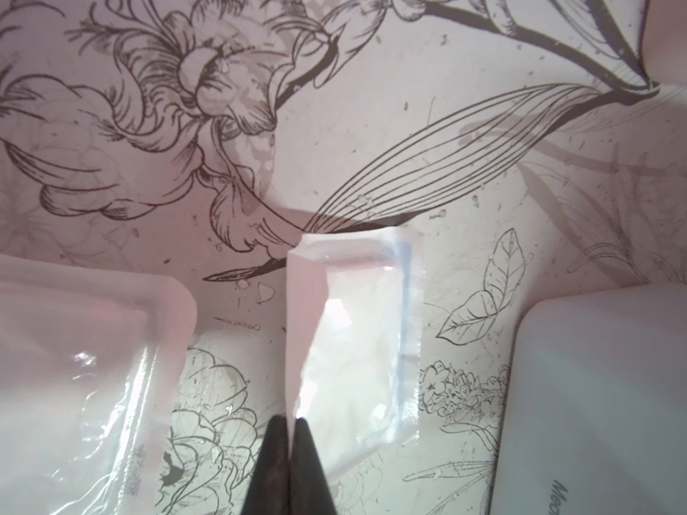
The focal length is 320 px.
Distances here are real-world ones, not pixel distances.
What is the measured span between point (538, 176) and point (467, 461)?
156 mm

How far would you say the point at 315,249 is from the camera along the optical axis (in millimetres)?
129

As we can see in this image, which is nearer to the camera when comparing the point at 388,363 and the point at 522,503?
the point at 388,363

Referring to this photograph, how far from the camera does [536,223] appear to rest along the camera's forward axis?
192mm

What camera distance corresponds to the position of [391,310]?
150mm

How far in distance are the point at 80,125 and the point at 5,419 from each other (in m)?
0.088

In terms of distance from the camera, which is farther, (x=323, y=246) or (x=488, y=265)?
(x=488, y=265)

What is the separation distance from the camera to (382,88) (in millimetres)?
131

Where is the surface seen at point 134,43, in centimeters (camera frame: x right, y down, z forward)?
(-6.3, -6.1, 8.7)

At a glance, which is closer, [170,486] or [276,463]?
[276,463]

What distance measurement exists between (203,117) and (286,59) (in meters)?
0.036

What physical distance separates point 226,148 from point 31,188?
5.9cm

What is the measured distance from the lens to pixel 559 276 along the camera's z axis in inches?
8.34

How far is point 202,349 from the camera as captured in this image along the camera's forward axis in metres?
0.114

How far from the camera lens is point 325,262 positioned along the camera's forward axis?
129 mm

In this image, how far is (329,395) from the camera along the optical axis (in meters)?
0.139

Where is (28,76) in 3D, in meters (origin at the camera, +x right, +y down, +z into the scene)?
(-0.088, -0.048, 0.076)

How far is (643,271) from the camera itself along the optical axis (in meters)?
0.256

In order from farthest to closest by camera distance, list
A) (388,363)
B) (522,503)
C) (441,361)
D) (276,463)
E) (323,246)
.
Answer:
(522,503), (441,361), (388,363), (323,246), (276,463)

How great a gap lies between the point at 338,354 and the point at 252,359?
3.6 cm

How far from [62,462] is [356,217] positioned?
0.134m

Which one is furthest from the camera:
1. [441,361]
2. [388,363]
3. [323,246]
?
[441,361]

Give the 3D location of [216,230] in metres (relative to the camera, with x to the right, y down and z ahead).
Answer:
(-0.046, -0.009, 0.109)
